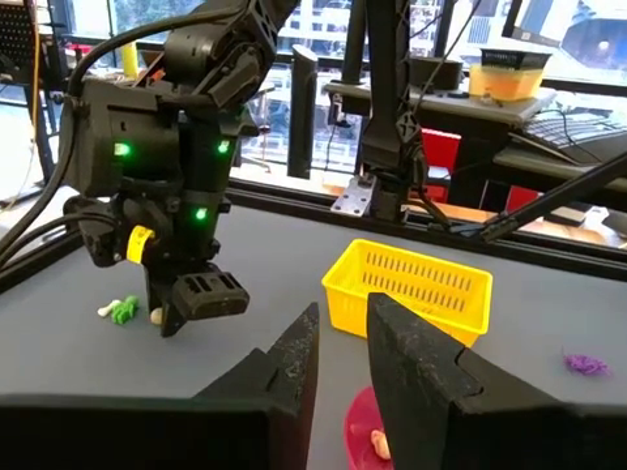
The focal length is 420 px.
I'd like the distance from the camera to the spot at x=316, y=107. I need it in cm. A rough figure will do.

approximately 245 cm

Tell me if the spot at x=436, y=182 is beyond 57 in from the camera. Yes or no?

no

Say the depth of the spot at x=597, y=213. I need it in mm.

approximately 821 mm

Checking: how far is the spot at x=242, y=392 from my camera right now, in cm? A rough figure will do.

approximately 6 cm

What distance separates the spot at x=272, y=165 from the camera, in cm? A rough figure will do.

approximately 299 cm

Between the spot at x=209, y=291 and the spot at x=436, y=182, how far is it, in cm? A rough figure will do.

approximately 79 cm

